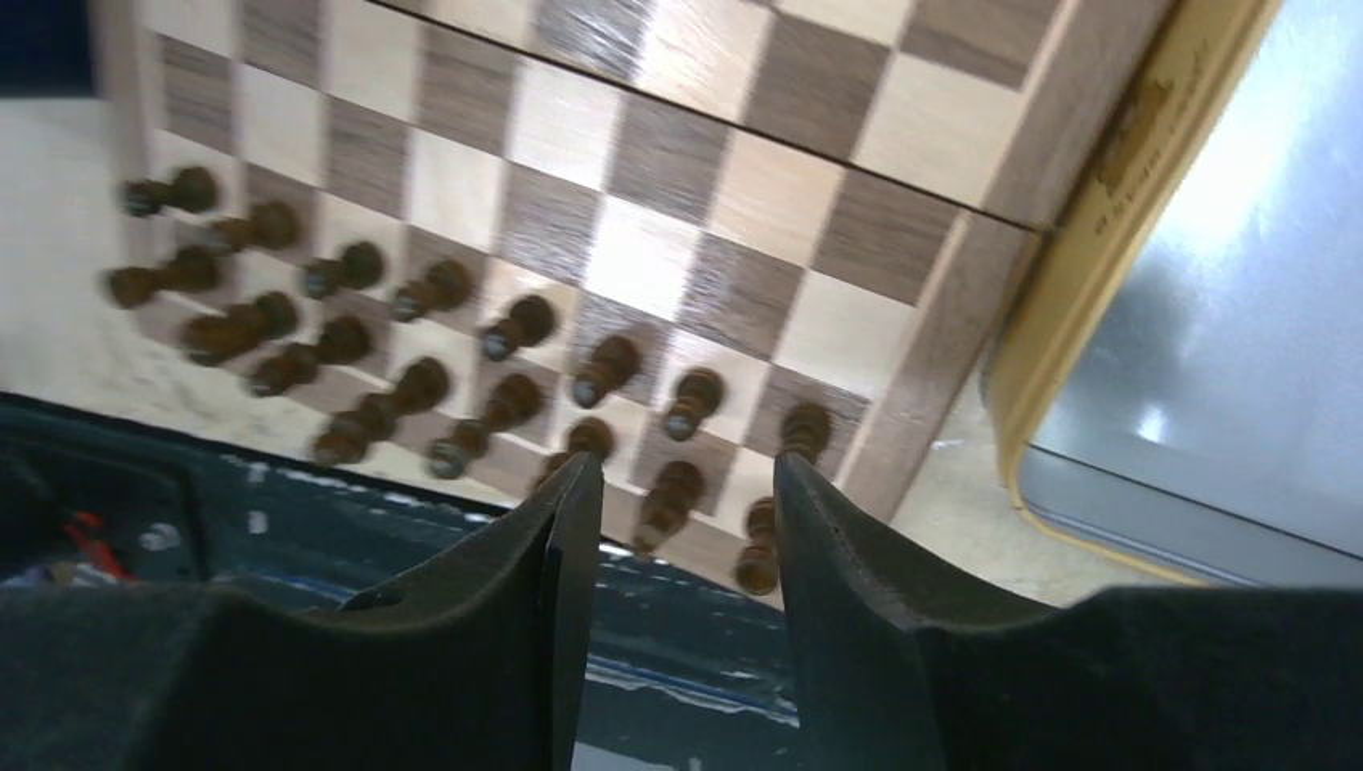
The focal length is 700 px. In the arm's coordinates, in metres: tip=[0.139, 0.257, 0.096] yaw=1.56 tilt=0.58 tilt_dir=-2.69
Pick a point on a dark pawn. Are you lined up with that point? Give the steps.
Dark pawn: pixel (518, 333)
Spot straight below the gripper: (750, 370)
Gap right in the picture ~ -0.064 m
Gap up in the picture ~ 0.012 m
Picture right, in the arm's axes = (cos(yaw), sin(yaw)) = (cos(1.56), sin(1.56)) = (0.011, 1.000)
Picture up, in the arm's axes = (-sin(yaw), cos(yaw)) = (-1.000, 0.011)
Move = gap right * picture right + gap up * picture up = -0.064 * (0.011, 1.000) + 0.012 * (-1.000, 0.011) = (-0.013, -0.064) m
Target = tip + move = (0.139, 0.257) + (-0.013, -0.064) = (0.126, 0.193) m
Distance to move = sqrt((-0.013)**2 + (-0.064)**2) = 0.065 m
Lined up (within 0.02 m)? 0.065 >= 0.02, so no
